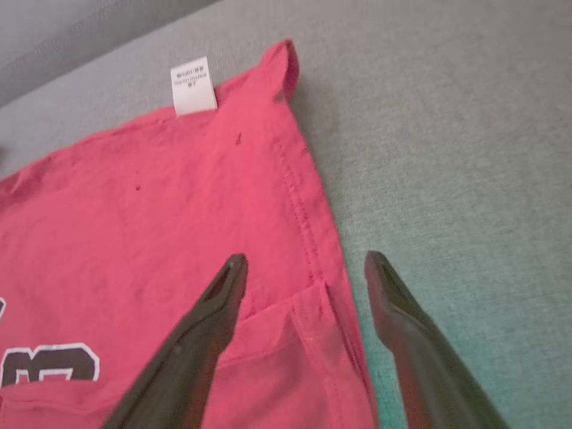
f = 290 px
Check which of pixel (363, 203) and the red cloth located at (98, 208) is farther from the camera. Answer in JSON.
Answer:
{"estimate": "red cloth located at (98, 208)"}
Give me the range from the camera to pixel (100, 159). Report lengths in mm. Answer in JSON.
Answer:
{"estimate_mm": 201}
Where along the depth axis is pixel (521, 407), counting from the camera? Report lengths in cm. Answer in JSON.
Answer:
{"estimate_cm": 10.3}
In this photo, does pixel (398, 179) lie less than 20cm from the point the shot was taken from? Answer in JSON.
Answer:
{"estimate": true}
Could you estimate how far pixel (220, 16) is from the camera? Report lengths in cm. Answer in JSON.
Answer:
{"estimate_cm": 24.6}
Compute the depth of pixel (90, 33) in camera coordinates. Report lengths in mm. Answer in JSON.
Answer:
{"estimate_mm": 402}
